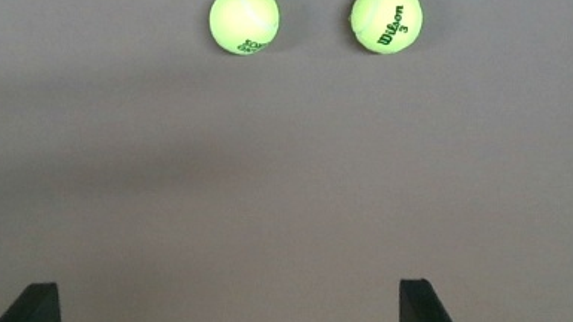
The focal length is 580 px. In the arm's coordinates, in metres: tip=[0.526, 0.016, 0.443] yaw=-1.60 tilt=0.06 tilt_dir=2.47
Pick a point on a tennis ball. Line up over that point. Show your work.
Tennis ball: at (243, 18)
Going straight down, the gripper lands at: (268, 70)
Offset right in the image ≈ -0.021 m
Offset up in the image ≈ 0.057 m
Image right, in the arm's axes = (cos(yaw), sin(yaw)) = (cos(-1.60), sin(-1.60)) = (-0.029, -1.000)
Image up, in the arm's axes = (-sin(yaw), cos(yaw)) = (1.000, -0.029)
Move = offset right × image right + offset up × image up = -0.021 × (-0.029, -1.000) + 0.057 × (1.000, -0.029) = (0.058, 0.019) m
Target = tip + move = (0.526, 0.016) + (0.058, 0.019) = (0.584, 0.035) m
Distance to move = √(0.058² + 0.019²) = 0.061 m
Lined up already (within 0.02 m)? 0.061 ≥ 0.02, so no
